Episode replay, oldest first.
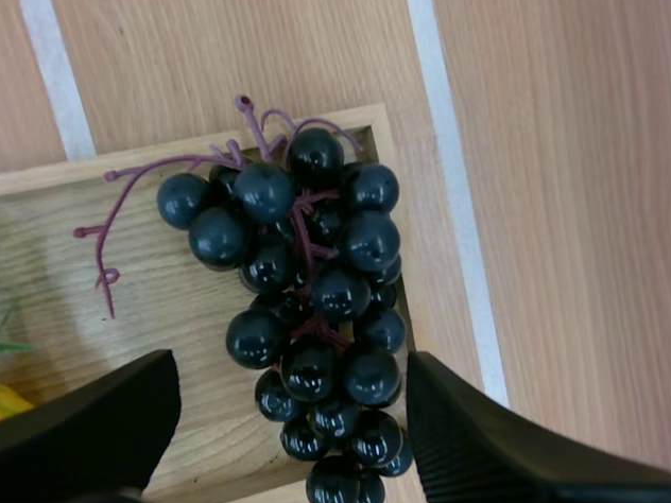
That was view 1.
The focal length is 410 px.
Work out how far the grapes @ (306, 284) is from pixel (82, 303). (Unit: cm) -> 9.9
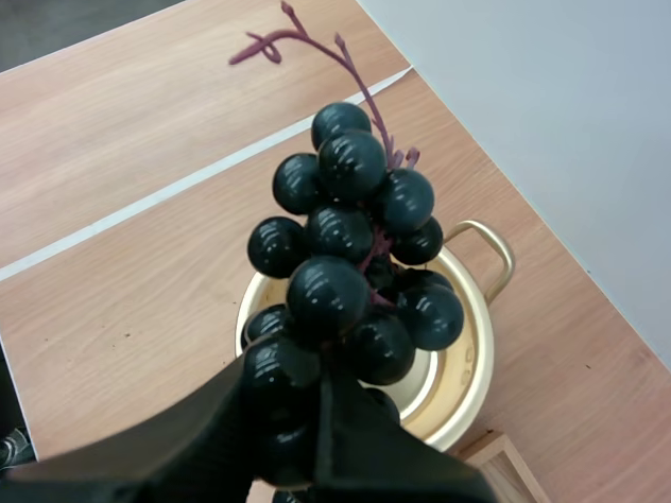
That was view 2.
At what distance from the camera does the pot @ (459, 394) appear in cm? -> 24.9
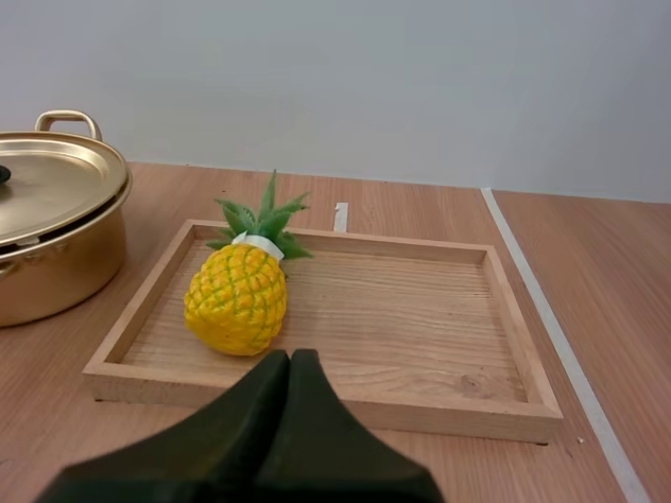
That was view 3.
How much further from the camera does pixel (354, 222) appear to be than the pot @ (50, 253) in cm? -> 15.7
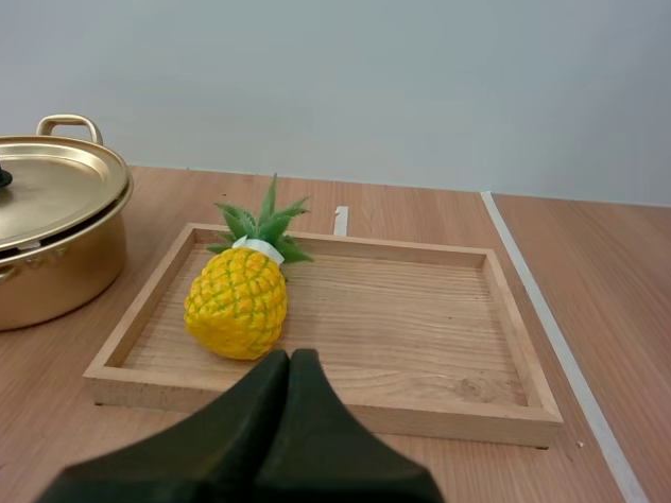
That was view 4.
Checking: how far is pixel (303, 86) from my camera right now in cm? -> 42.7
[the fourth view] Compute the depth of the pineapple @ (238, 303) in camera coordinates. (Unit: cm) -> 22.4
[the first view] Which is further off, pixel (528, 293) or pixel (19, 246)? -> pixel (528, 293)
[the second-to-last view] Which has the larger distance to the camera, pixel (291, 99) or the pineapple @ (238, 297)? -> pixel (291, 99)
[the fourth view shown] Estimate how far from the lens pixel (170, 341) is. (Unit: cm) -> 26.7
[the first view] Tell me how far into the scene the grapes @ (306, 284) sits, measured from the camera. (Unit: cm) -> 16.0
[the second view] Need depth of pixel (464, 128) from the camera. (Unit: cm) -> 40.9
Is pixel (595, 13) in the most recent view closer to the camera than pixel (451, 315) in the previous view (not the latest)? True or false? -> False
